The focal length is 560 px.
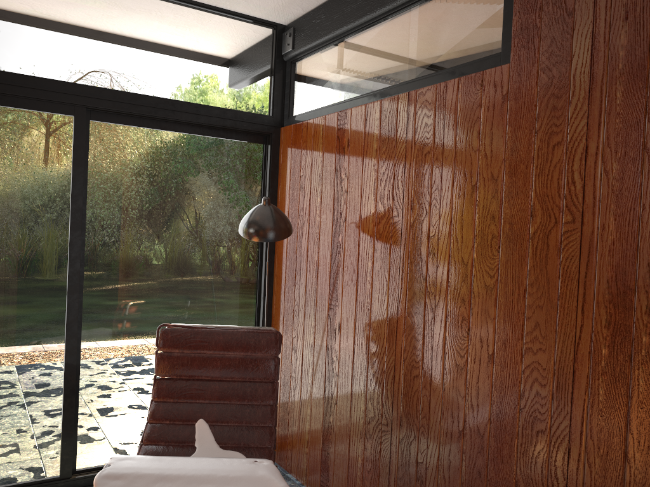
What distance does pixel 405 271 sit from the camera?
236 centimetres

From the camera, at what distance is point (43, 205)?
272 cm

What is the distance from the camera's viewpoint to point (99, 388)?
116 inches

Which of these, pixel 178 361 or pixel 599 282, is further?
pixel 178 361

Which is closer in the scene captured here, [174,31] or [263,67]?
[174,31]

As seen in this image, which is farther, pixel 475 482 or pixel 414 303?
pixel 414 303

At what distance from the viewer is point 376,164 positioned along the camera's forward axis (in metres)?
2.55

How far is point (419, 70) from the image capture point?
237 cm

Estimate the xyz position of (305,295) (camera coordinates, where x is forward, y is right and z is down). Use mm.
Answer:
(3057, -109, 281)

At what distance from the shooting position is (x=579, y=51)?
5.59 ft

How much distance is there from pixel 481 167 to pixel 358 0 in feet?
3.92

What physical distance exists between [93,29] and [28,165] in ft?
2.46

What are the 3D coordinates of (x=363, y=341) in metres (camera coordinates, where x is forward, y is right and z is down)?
(2.59, 0.18, 0.45)

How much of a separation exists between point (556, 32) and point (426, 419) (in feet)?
4.82

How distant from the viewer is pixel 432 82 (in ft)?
7.48

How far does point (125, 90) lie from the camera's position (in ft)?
9.51

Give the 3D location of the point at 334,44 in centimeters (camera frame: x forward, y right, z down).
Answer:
(294, 5, -104)

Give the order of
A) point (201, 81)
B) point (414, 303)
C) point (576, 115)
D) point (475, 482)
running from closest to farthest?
1. point (576, 115)
2. point (475, 482)
3. point (414, 303)
4. point (201, 81)

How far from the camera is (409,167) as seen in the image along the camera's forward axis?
2.35 metres

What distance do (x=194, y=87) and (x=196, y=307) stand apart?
48.4 inches

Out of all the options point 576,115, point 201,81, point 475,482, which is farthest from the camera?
point 201,81

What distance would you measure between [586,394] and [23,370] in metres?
2.46

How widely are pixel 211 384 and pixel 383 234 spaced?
3.46 ft
